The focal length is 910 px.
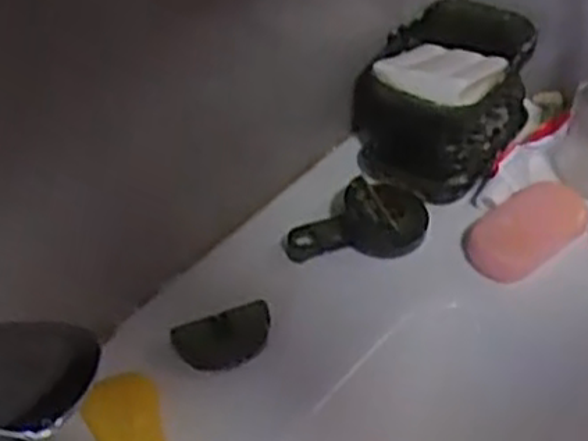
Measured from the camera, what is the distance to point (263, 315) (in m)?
0.538

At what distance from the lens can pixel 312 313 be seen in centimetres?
55.4

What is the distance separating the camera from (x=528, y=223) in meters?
0.579

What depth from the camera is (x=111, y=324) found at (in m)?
0.537

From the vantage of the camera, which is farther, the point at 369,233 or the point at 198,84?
the point at 198,84

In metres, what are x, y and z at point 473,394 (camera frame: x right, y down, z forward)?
(0.104, 0.101, 0.524)

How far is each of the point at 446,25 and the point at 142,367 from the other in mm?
332

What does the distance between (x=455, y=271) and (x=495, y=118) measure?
135 millimetres

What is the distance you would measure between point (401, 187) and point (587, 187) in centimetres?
15.2

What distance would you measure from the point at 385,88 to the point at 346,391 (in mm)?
200

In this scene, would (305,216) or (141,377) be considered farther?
(305,216)

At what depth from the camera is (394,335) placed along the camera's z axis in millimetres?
552

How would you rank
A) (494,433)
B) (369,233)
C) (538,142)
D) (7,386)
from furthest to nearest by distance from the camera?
(538,142) > (369,233) > (494,433) > (7,386)

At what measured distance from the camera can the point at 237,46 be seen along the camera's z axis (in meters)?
0.634

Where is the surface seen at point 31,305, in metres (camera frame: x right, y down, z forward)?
(-0.148, 0.048, 0.523)

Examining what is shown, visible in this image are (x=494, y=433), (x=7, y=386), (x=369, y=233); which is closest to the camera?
(x=7, y=386)

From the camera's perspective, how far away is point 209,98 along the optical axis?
2.110 ft

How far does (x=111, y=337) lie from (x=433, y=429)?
191mm

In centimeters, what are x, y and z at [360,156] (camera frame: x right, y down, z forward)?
(4.7, -4.5, 64.3)

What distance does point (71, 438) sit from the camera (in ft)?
1.611

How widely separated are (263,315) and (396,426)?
10.1cm

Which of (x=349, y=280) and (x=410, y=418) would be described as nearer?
(x=410, y=418)

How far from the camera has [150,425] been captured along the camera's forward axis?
1.585 feet
